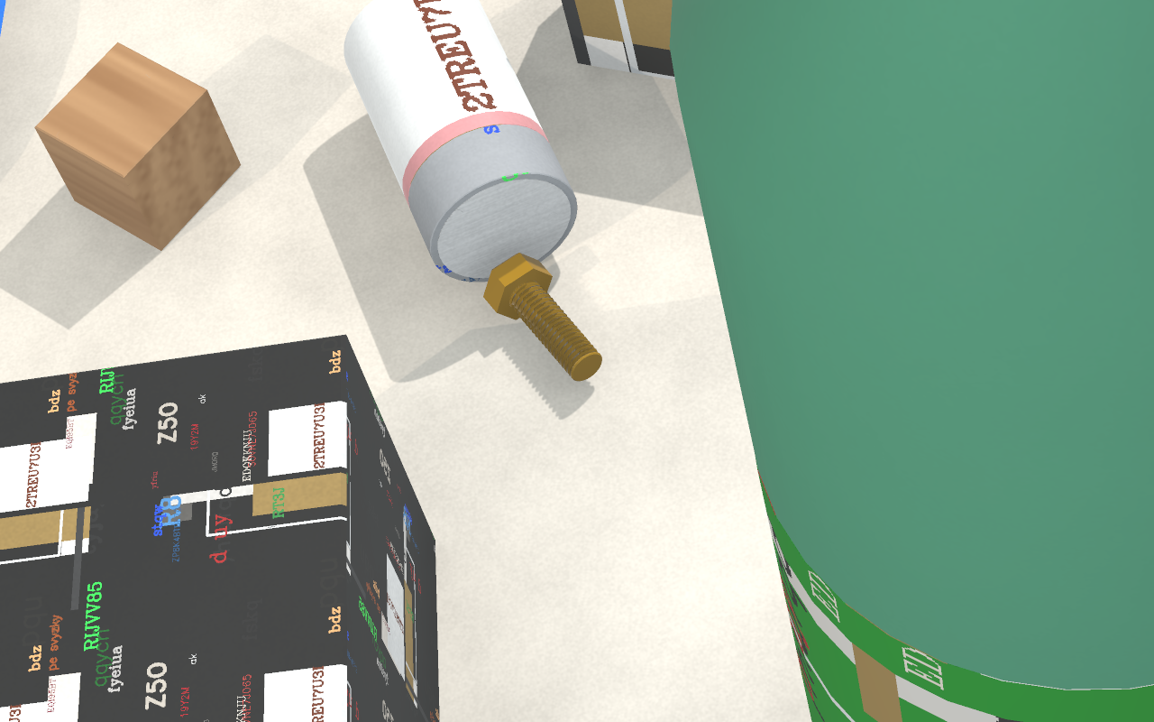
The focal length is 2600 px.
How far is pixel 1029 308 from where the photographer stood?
0.832 ft

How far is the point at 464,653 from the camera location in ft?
1.68

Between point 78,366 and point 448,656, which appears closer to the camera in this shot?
point 448,656

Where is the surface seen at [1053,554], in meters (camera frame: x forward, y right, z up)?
(0.291, 0.053, -0.022)

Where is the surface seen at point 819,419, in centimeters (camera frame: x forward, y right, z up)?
(29.2, 2.7, -0.7)

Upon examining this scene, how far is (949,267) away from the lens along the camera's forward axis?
255 mm

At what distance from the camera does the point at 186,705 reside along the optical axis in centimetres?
42.8

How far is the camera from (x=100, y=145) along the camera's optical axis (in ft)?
1.85

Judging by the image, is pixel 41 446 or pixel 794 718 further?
pixel 794 718

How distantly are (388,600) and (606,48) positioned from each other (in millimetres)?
164

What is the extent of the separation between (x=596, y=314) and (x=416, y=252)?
0.148 feet

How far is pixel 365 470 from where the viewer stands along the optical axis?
18.33 inches

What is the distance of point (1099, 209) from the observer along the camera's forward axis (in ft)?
0.81

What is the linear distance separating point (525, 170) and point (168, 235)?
92 millimetres

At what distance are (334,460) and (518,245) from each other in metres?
0.12

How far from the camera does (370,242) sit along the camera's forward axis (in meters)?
0.57

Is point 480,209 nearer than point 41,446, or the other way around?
point 41,446
